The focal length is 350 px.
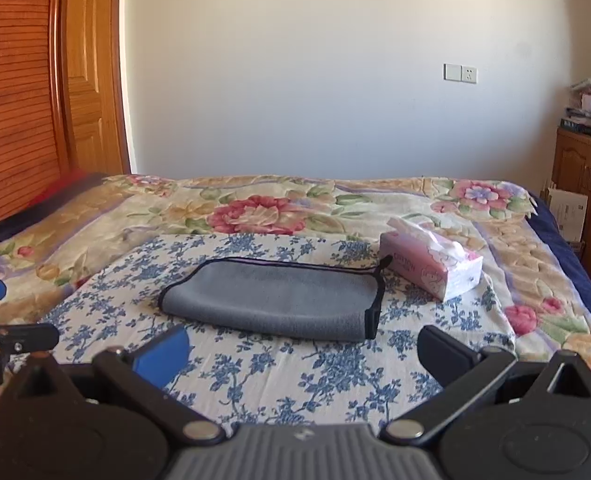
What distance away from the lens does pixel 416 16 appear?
1.379 metres

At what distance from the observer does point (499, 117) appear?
4.850ft

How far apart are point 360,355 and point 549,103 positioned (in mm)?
1808

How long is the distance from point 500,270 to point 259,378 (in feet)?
1.596

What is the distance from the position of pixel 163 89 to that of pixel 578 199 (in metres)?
2.289

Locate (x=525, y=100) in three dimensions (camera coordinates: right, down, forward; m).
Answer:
(1.183, -0.734, 1.396)

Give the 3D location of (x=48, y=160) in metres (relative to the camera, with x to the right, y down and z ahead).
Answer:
(-0.827, -0.269, 0.921)

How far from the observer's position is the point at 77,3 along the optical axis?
51.02 inches

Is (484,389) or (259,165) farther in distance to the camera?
(259,165)

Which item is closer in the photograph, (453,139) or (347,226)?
(347,226)

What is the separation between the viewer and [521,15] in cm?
120.8

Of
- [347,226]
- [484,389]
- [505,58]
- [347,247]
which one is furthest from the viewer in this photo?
[505,58]

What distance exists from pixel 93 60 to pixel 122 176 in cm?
106.3

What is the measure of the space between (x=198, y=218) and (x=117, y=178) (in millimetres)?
479

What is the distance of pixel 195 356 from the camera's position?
0.385 metres

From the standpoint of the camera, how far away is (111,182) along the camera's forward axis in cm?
105.9

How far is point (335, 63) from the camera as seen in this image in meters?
1.582

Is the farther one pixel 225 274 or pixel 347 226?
pixel 347 226

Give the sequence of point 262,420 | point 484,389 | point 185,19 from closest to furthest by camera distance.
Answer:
point 484,389 < point 262,420 < point 185,19

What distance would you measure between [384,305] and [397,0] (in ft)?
5.291

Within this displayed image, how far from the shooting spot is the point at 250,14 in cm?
155.0

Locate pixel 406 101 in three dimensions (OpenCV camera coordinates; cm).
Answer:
(55.1, -69.9, 157.9)

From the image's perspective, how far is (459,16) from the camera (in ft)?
4.326
